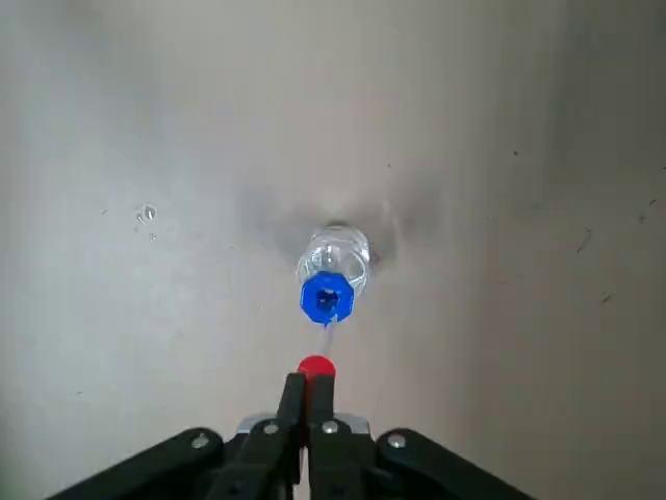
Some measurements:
Distance of the dropper at <317, 366> from the gripper fingertips? A rough figure will do. Spell it out. -> Eleven millimetres
